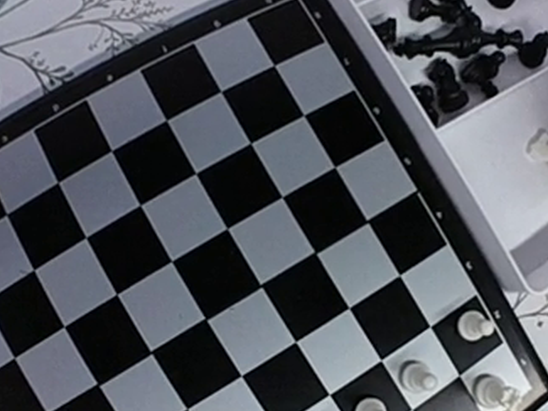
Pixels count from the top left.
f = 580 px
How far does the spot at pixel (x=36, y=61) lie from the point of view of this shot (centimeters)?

30.3 centimeters.

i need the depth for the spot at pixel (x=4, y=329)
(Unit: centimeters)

Maybe 26.3 centimeters.

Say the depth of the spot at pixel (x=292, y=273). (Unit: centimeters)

Depth: 28.1 centimeters.

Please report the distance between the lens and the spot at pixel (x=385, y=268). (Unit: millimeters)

Maybe 286 millimeters.

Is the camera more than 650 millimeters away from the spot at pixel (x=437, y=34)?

No

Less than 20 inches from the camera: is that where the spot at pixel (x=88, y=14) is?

Yes

